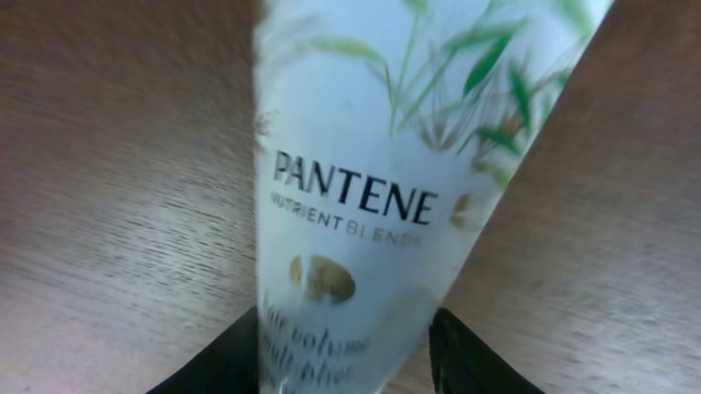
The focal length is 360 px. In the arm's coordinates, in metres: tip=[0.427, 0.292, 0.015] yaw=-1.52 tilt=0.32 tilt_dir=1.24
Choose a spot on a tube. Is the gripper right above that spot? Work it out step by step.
Tube: pixel (410, 87)
Spot straight below the gripper: (346, 325)
Error right in the image ≈ 0.015 m
Error up in the image ≈ 0.061 m
Image right, in the arm's axes = (cos(yaw), sin(yaw)) = (cos(-1.52), sin(-1.52)) = (0.051, -0.999)
Image up, in the arm's axes = (-sin(yaw), cos(yaw)) = (0.999, 0.051)
Move = error right · image right + error up · image up = 0.015 · (0.051, -0.999) + 0.061 · (0.999, 0.051) = (0.062, -0.012) m
Goal = tip + move = (0.427, 0.292) + (0.062, -0.012) = (0.489, 0.280) m
Length of the move = √(0.062² + (-0.012)²) = 0.063 m
Lined up (within 0.02 m)? 0.063 ≥ 0.02, so no
